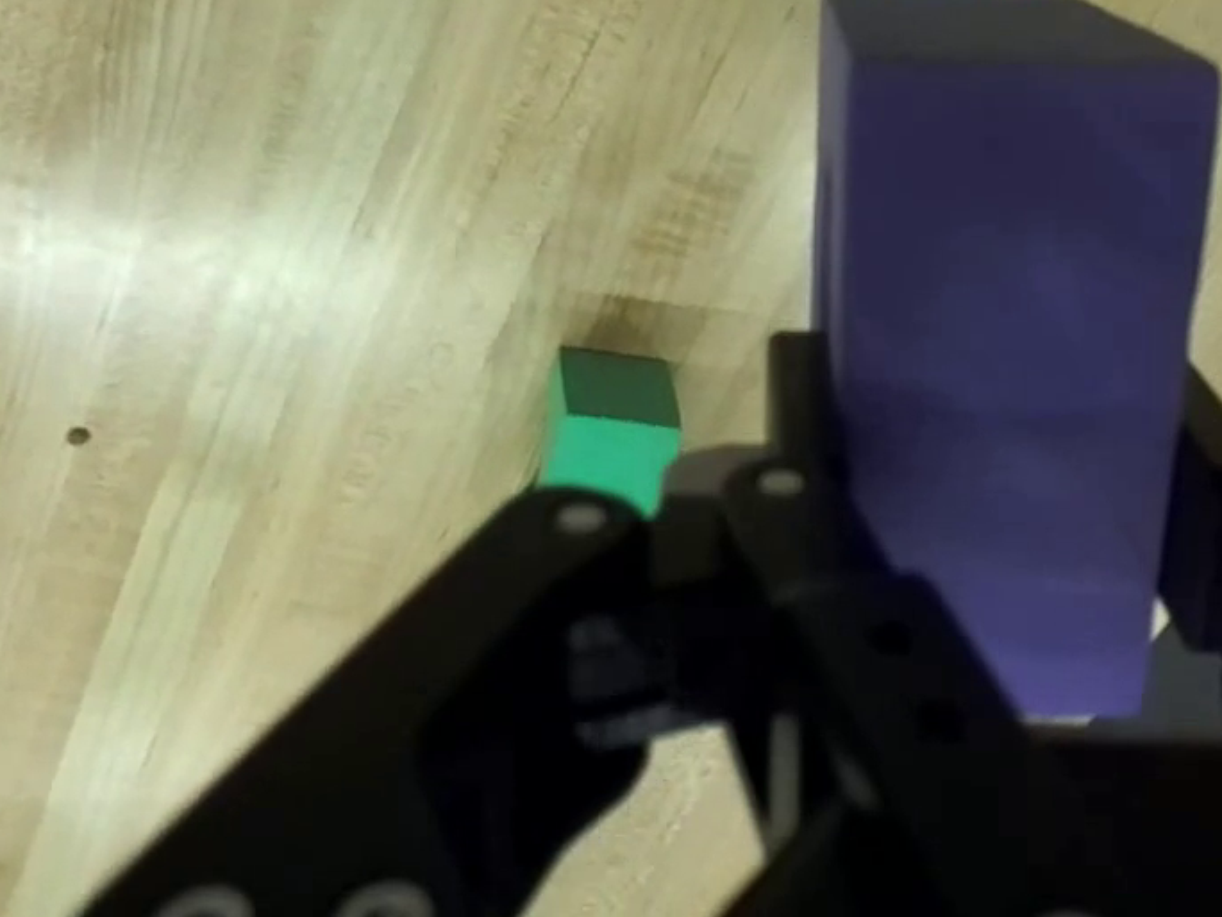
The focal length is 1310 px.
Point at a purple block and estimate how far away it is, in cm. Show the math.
Pixel: (1015, 111)
Edge pixels: (830, 341), (1185, 363)
Span in pixels = √((1185 - 830)² + (363 - 341)²) = 356 px
True span ≈ 3.9 cm
Distance from the camera = focal length × true span / span in pixels = 1310 × 3.9 / 356 = 14.4 cm
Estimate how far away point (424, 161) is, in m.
0.383
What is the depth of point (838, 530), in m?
0.117
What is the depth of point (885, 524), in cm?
14.5
